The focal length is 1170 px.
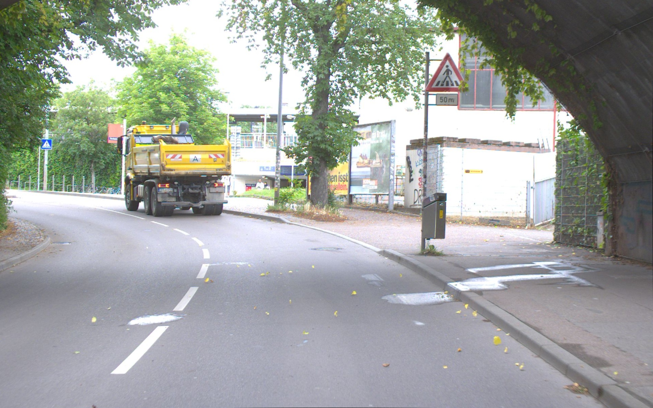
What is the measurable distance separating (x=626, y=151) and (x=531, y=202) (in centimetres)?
2098

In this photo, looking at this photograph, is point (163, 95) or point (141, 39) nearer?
point (141, 39)

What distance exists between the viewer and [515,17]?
18.7 meters

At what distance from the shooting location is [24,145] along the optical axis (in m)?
31.6

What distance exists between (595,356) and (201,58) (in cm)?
6579

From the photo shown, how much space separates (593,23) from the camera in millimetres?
15965

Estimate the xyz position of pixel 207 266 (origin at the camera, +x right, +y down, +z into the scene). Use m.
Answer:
(-2.12, 1.19, 21.18)

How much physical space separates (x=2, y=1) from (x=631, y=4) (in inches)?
433

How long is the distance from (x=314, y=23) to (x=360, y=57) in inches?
79.1

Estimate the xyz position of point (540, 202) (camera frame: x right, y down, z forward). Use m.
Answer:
(6.87, 0.10, 37.01)

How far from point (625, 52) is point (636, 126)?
7.91ft

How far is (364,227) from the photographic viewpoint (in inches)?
1324

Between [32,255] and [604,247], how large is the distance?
11.3 meters

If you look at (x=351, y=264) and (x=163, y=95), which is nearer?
(x=351, y=264)

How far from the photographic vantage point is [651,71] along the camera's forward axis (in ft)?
52.0

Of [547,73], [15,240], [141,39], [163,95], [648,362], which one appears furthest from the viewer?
[163,95]

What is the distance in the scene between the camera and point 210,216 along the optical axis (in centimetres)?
4200

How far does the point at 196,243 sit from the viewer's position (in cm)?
2787

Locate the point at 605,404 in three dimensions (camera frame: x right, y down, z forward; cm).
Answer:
(194, 140, 804)

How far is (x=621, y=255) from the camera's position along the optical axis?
69.8 feet

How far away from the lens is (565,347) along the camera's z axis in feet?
33.4

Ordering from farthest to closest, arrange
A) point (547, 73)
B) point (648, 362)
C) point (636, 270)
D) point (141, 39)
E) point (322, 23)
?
point (322, 23), point (141, 39), point (547, 73), point (636, 270), point (648, 362)

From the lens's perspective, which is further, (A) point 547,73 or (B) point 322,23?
(B) point 322,23
